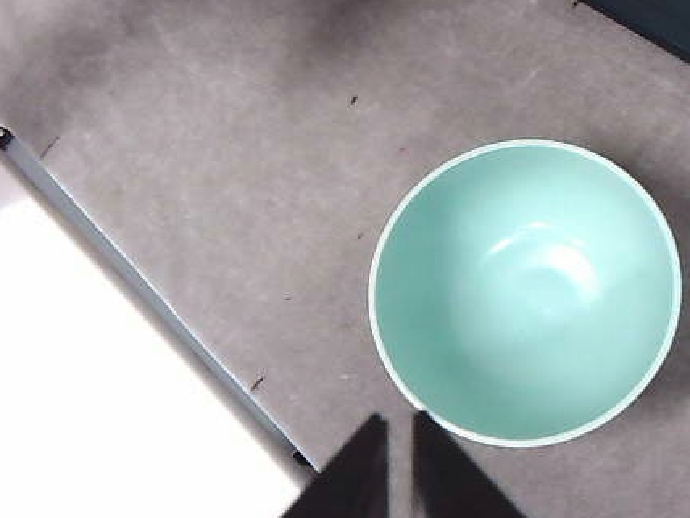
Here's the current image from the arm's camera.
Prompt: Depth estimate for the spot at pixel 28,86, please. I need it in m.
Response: Close to 0.502 meters.

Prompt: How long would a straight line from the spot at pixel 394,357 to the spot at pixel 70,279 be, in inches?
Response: It comes to 9.3 inches.

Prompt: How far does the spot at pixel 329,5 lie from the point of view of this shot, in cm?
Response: Somewhere near 41.4 centimeters.

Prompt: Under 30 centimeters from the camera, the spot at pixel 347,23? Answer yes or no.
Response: No.

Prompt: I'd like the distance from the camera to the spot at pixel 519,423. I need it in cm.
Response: 28.0 centimeters, roughly.

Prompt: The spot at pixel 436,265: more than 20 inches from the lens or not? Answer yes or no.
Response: No.

